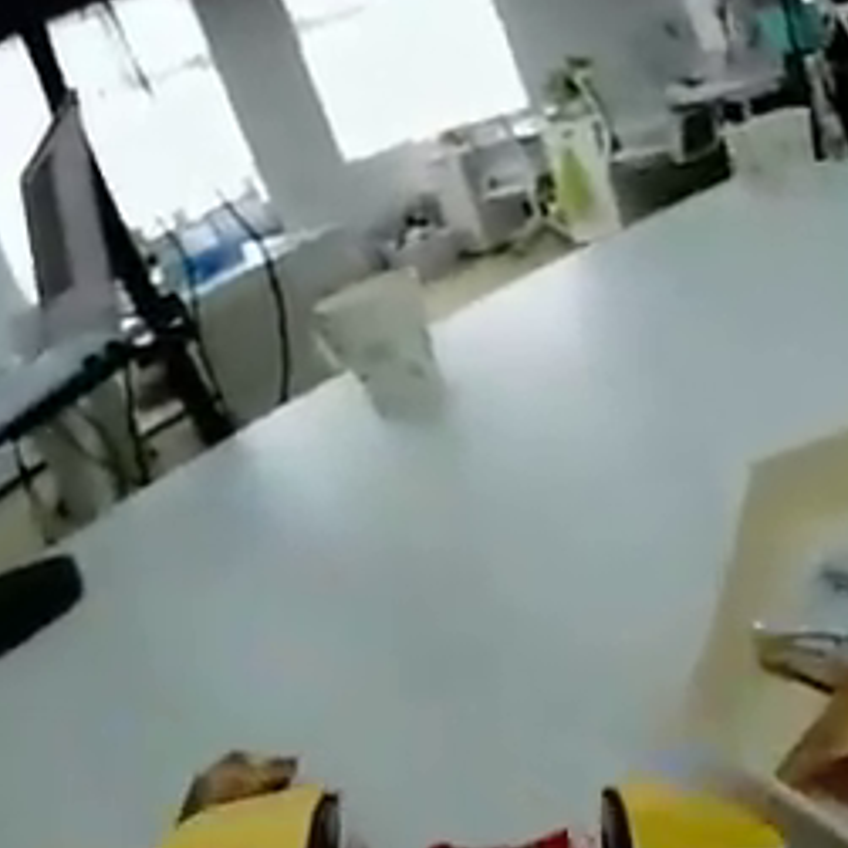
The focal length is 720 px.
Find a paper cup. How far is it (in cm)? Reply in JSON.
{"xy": [373, 329], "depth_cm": 47.2}
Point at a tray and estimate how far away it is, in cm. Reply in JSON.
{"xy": [815, 491], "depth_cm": 23.1}
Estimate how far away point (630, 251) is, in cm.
67.7
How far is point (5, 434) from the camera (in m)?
0.527
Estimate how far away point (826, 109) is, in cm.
337.9
